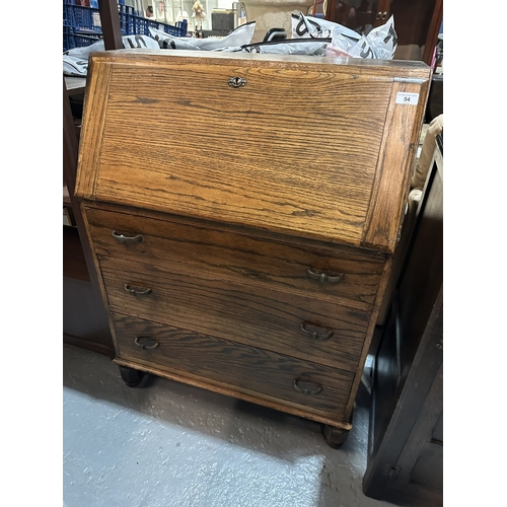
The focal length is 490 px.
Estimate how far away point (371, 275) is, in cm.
108.7
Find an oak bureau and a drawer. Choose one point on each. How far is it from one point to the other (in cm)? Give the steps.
Oak bureau: at (249, 217), depth ≈ 110.2 cm
Drawer: at (240, 257), depth ≈ 117.6 cm
Offset in the image plane ≈ 9.2 cm
Depth offset = 117.6 - 110.2 = 7.4 cm
Distance = √(offset in the image plane² + depth offset²) = √(9.2² + 7.4²) = 11.8 cm
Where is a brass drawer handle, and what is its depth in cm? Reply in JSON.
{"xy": [324, 276], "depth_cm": 110.3}
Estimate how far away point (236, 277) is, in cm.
121.5
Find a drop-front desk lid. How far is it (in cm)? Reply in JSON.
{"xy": [256, 138], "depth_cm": 112.5}
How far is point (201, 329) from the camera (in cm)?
136.8
